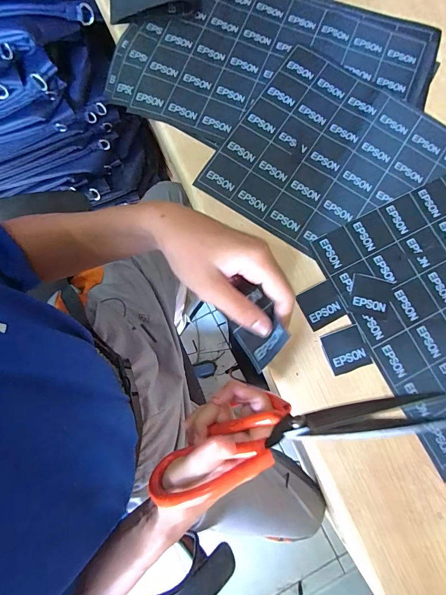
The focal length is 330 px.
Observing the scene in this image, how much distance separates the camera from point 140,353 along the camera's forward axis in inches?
19.85

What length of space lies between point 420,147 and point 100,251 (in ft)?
1.153

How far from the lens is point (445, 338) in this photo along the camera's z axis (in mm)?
319

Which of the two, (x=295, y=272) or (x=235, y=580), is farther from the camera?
(x=235, y=580)

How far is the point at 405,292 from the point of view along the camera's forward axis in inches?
12.88

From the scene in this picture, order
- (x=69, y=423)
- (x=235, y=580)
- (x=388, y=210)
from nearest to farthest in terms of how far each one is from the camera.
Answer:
(x=69, y=423) < (x=388, y=210) < (x=235, y=580)

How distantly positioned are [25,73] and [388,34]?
52.9 centimetres

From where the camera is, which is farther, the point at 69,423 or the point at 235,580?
the point at 235,580

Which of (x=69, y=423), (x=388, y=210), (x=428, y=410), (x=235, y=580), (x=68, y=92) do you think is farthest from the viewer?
(x=235, y=580)

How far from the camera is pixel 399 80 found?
36.4 cm

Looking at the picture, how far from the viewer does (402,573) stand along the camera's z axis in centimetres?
28.7

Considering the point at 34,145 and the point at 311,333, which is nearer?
the point at 311,333

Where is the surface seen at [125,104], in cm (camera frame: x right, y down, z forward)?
(-11.1, -22.0, 37.5)

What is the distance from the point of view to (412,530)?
0.955 ft

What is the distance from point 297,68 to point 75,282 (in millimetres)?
461

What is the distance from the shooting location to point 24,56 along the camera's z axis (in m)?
0.515

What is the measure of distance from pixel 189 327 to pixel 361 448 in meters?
0.816

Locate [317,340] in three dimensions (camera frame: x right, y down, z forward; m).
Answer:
(0.091, 0.041, 0.320)

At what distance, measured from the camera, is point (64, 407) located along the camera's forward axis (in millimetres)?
263

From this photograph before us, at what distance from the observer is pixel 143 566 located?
27.1 cm

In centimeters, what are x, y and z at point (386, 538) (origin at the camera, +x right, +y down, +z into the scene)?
(14.4, 21.2, 29.2)

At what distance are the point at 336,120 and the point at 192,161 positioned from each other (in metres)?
0.165

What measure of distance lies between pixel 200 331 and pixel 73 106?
68.6cm
